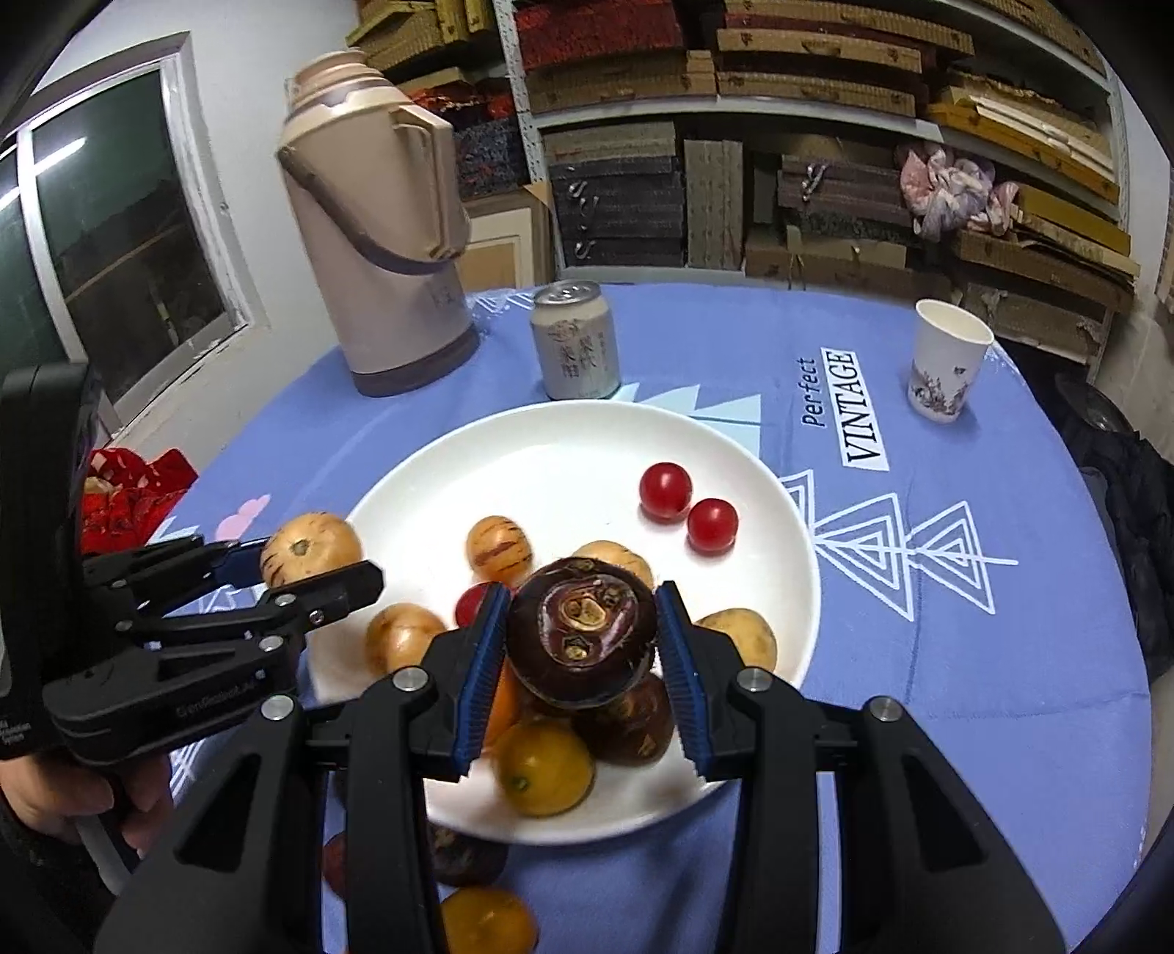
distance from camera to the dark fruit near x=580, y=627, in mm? 103
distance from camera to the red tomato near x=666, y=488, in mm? 238
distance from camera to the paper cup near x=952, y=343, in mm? 233
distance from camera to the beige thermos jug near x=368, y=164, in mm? 297
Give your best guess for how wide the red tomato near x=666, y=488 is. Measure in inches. 1.1
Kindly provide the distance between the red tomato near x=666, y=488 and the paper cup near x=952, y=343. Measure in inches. 9.8
